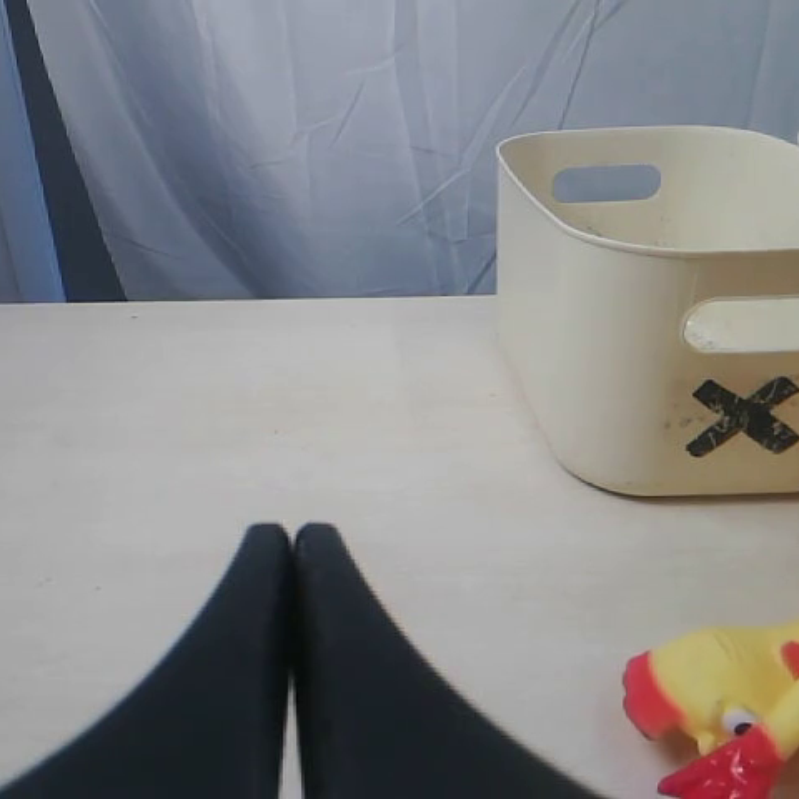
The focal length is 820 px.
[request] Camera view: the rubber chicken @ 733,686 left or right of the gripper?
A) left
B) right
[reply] B
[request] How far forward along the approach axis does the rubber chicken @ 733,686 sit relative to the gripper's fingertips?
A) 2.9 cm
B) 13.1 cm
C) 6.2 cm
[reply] B
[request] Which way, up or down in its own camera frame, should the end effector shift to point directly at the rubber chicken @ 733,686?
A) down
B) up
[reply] A
